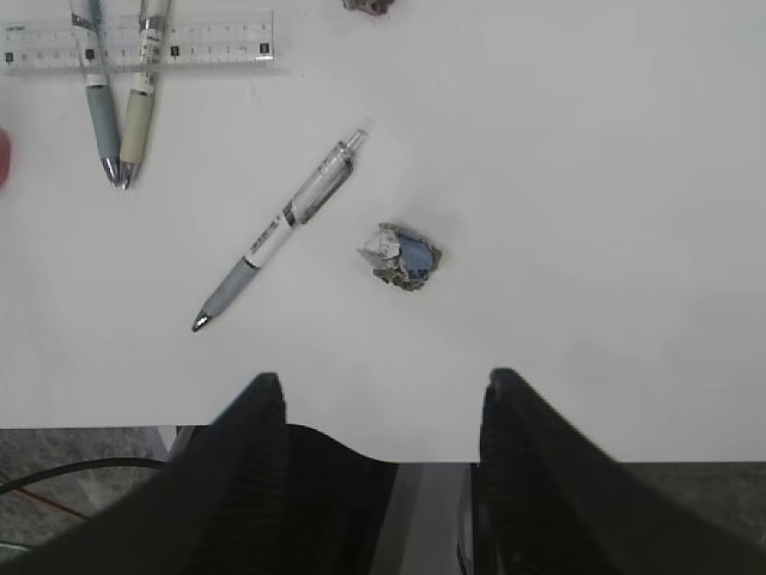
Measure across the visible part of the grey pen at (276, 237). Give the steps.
True size ≈ 14.6 cm
Edges: (202, 327), (365, 133)
Size in pixels = √((365 − 202)² + (327 − 133)²) = 253 px
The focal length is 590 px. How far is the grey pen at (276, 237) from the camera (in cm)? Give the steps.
Distance from the camera = focal length × true size / size in pixels = 590 × 14.6 / 253 = 34.0 cm
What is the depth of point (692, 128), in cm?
28.8
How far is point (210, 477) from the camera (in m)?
0.080
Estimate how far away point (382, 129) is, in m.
0.313
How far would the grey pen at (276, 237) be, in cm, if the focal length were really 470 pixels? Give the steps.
Distance from the camera = focal length × true size / size in pixels = 470 × 14.6 / 253 = 27.1 cm
